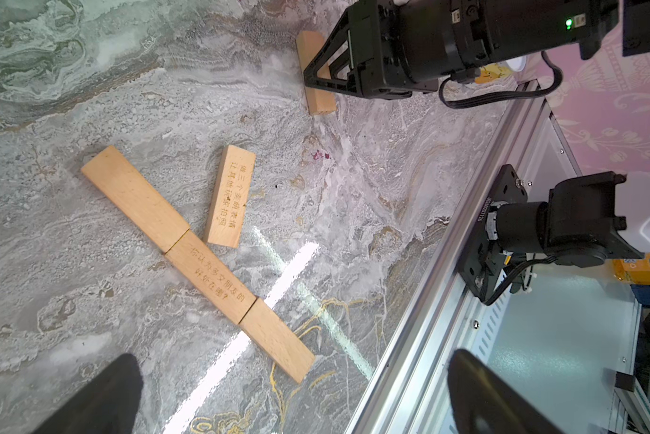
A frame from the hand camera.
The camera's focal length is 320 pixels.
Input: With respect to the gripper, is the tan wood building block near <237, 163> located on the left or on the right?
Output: left
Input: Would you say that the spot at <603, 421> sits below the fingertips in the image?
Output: yes
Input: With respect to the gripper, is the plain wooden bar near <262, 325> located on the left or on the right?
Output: left
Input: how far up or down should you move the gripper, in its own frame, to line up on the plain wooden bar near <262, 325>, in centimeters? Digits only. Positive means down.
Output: 11.9
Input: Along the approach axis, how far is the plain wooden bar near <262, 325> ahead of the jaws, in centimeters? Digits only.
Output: 11.7
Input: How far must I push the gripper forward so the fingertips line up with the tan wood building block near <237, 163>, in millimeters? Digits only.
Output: 175
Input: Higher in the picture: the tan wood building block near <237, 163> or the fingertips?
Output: the tan wood building block near <237, 163>
